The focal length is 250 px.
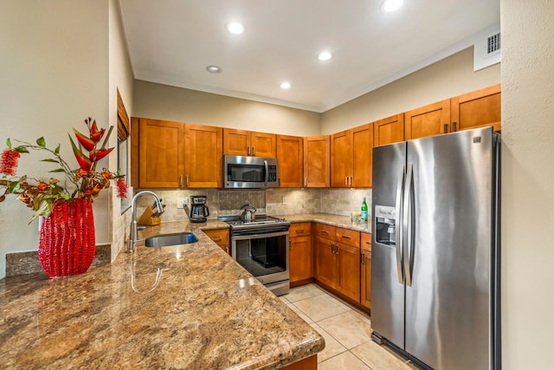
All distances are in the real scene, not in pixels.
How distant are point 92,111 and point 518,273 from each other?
2.55 metres

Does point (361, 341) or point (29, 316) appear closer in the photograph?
point (29, 316)

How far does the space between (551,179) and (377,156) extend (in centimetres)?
106

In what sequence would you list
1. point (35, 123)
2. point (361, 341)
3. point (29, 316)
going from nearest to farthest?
point (29, 316) < point (35, 123) < point (361, 341)

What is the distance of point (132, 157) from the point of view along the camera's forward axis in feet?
8.89

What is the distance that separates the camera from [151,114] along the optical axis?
9.96 ft

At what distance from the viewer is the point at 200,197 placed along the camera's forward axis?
3.09 m

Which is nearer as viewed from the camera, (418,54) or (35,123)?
(35,123)

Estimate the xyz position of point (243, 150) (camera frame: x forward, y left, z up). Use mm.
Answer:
(3279, 446, 463)

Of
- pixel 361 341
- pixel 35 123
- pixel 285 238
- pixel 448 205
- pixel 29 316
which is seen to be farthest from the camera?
pixel 285 238

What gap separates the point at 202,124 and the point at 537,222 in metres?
3.30

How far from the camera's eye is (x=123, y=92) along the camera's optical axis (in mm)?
2051

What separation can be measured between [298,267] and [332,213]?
108 centimetres

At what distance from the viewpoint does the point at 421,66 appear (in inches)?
104

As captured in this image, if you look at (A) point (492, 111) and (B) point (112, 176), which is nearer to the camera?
(B) point (112, 176)

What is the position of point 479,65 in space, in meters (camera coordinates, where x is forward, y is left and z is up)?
(2.19, -1.81, 1.07)

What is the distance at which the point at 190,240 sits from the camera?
2.33 metres

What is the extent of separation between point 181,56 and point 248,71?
2.41 ft

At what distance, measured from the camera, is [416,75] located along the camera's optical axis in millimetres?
2740

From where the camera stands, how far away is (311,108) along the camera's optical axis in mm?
4129

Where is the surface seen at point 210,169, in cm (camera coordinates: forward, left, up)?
(309, 83, 20)

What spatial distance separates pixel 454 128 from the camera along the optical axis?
2096 mm

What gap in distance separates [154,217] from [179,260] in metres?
1.60
